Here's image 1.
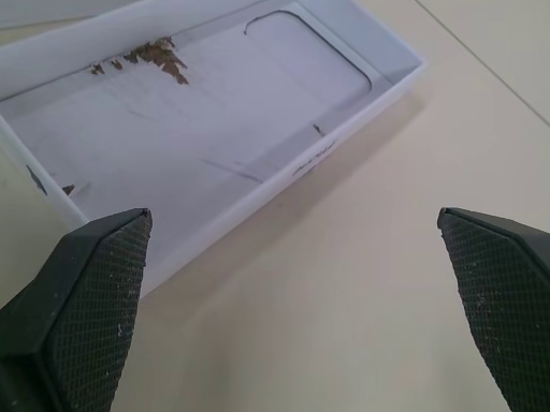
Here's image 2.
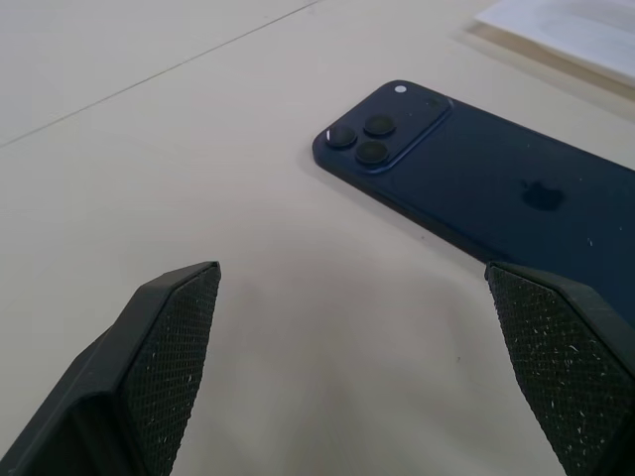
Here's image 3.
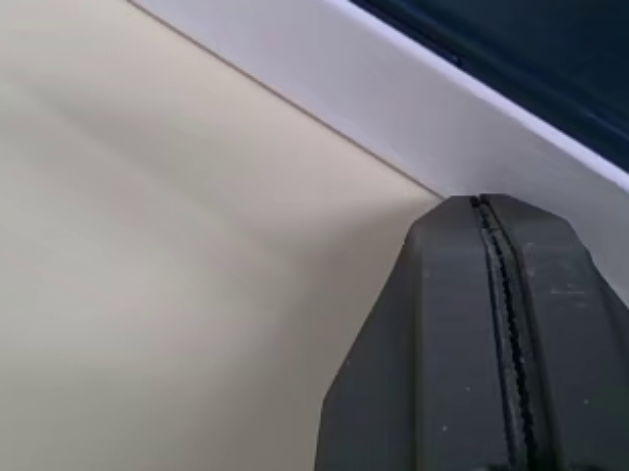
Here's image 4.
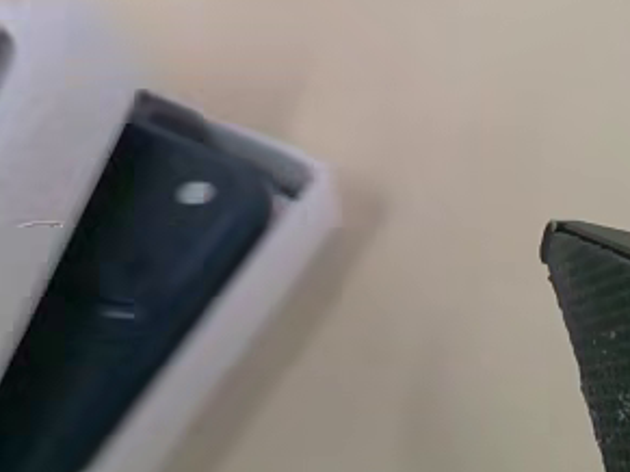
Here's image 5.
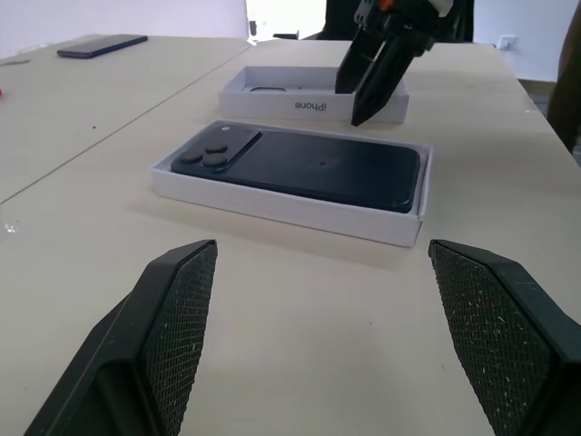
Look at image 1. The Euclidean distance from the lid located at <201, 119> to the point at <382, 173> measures 99 millimetres.
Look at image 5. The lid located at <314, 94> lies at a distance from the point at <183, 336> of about 293 millimetres.
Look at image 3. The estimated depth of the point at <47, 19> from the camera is 108 millimetres.
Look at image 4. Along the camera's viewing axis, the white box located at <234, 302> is 165 millimetres out.
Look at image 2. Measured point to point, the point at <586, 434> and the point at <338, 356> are 67 millimetres apart.
